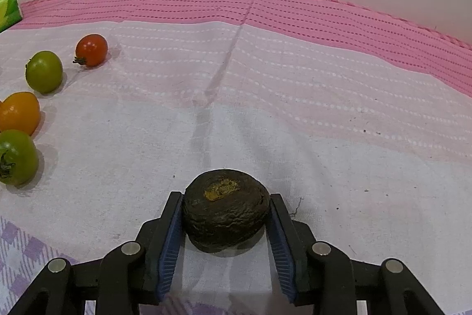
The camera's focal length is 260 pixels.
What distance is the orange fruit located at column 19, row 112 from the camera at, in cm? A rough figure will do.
Depth: 14 centimetres.
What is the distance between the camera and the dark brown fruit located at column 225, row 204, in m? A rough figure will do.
Roughly 0.10 metres.
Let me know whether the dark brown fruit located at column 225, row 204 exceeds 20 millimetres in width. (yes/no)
Yes.
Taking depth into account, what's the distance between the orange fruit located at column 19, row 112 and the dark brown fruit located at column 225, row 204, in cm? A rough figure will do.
16 centimetres or so.
